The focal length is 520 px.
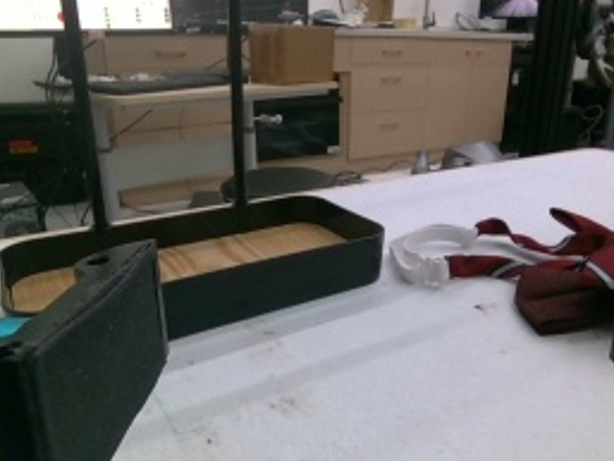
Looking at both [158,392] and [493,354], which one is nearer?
[158,392]

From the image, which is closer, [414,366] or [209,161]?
[414,366]

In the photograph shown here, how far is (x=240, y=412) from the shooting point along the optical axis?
202mm

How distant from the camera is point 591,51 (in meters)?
3.246

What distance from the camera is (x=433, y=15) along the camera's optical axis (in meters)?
3.370

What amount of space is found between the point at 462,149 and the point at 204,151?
4.357ft

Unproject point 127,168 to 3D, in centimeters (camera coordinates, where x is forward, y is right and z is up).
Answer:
(185.8, -62.4, 21.7)

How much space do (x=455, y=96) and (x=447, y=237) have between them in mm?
3168

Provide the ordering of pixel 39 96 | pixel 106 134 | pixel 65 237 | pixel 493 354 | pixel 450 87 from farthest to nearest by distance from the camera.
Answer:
pixel 450 87 → pixel 39 96 → pixel 106 134 → pixel 65 237 → pixel 493 354

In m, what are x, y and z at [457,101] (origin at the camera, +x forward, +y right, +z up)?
(3.314, 0.976, 0.833)

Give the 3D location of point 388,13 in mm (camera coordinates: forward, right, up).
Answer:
(3084, 487, 1294)

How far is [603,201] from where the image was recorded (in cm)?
45.8

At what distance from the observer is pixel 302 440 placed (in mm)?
187

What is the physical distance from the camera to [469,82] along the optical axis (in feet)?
10.857

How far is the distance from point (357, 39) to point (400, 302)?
2.768m

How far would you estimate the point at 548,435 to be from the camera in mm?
185

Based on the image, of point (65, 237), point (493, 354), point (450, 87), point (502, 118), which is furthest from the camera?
point (502, 118)

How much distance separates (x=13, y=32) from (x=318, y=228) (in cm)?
145.1

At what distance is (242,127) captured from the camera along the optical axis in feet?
1.114

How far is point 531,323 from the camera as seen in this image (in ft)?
0.832

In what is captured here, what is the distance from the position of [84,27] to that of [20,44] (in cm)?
133.0

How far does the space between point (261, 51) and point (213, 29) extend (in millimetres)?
297

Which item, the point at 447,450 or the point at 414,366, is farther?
the point at 414,366
